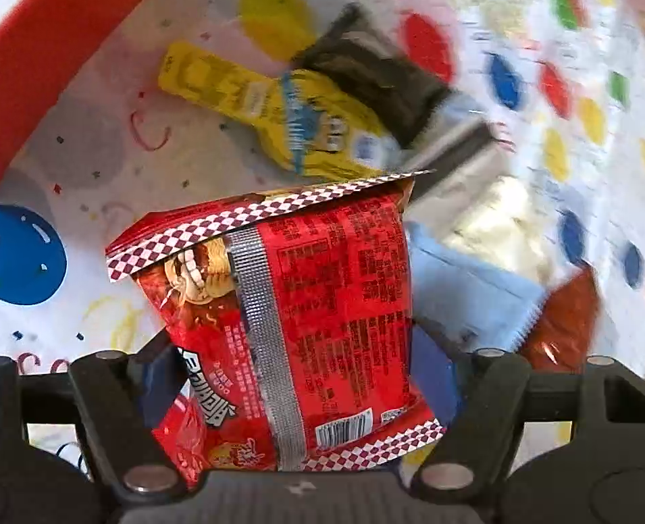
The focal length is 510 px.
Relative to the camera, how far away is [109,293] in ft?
0.629

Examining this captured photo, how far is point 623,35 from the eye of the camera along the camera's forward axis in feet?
1.512

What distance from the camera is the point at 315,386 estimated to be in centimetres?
13.4

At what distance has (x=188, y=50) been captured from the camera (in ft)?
0.655

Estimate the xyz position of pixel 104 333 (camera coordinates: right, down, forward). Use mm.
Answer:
(-88, 31, 191)

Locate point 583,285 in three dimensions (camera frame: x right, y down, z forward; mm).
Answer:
(164, 18, 288)

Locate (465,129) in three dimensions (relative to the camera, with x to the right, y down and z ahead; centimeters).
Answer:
(8.3, -7.4, 27.5)

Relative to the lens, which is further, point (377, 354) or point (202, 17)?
point (202, 17)

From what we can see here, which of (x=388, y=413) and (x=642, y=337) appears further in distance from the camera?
(x=642, y=337)

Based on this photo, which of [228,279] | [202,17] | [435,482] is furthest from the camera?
[202,17]

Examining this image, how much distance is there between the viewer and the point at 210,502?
0.058 meters

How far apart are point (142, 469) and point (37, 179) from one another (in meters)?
0.156

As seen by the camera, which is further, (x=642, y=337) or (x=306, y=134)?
(x=642, y=337)

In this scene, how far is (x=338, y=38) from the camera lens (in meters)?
0.239

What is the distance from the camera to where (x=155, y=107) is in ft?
0.663

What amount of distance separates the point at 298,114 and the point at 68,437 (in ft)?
0.578

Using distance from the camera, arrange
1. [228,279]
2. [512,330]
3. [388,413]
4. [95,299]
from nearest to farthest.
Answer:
[228,279] → [388,413] → [95,299] → [512,330]

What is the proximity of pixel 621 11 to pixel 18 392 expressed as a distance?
0.647 meters

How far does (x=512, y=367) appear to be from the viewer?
0.096 m

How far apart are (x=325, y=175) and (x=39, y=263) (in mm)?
134

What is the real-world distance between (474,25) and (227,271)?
0.936 ft

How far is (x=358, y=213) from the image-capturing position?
0.426 ft
